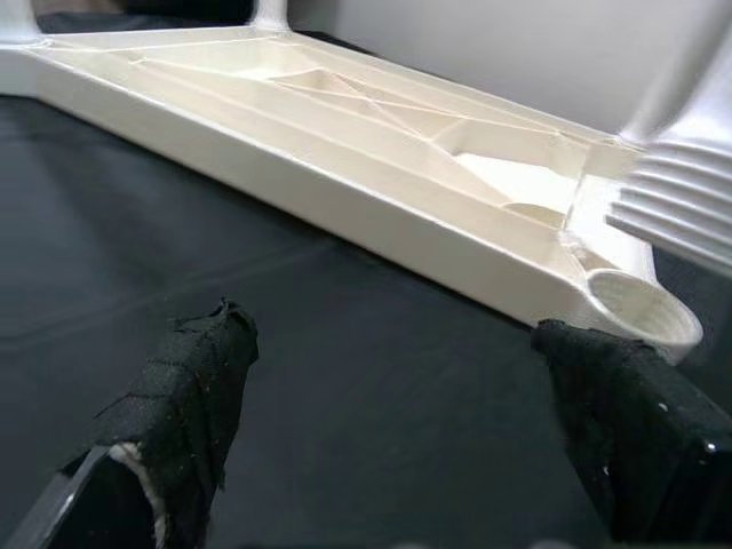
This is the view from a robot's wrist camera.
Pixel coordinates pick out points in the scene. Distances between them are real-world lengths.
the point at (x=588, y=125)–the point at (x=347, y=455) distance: 57.8 centimetres
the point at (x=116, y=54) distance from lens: 41.6 centimetres
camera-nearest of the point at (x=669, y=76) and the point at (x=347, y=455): the point at (x=347, y=455)
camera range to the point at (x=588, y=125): 60.2 centimetres
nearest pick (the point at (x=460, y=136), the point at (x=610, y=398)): the point at (x=610, y=398)
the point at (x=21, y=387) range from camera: 17.6 centimetres
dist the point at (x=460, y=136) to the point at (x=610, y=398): 39.6 centimetres
